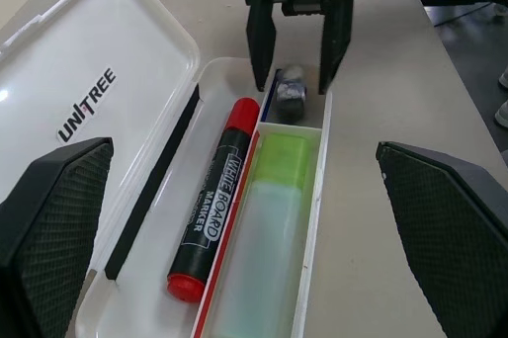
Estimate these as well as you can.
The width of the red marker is 1.7 cm.
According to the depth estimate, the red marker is 19.7 cm from the camera.
